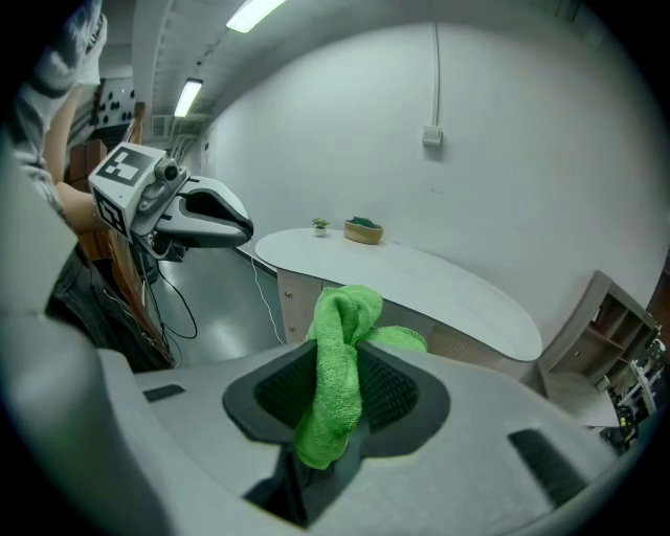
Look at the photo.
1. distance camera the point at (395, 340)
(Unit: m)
0.116
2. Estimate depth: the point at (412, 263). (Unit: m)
0.640
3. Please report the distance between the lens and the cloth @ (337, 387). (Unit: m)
0.084
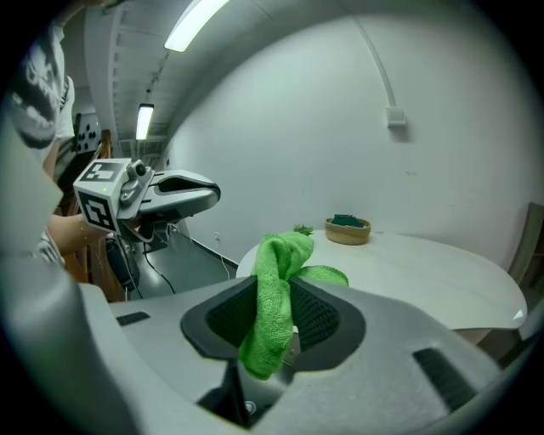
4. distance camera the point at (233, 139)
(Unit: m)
1.007
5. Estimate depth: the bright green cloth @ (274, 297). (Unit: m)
0.088
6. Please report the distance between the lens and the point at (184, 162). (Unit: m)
1.773
